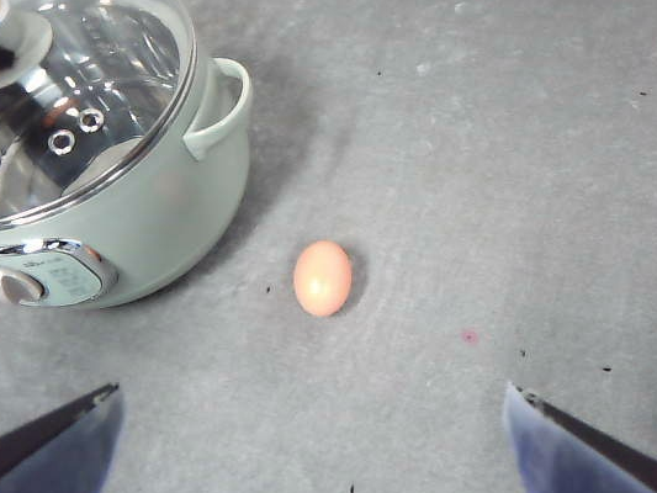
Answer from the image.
Q: In this wrist-camera shot, is the lid to the right or the left of the egg?
A: left
Q: In the image, should the lid move up or down to reach the egg?
A: down
